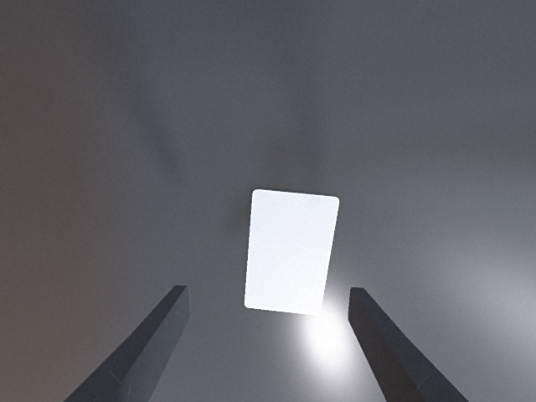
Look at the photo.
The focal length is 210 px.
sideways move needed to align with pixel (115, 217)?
left: 10cm
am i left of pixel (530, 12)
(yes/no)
yes
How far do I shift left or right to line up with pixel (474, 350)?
right: 15cm
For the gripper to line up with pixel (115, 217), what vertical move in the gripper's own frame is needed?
up: 3cm
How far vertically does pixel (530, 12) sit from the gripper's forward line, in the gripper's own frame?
up: 14cm
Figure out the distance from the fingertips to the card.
~5cm
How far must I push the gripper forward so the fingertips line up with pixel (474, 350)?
~4cm
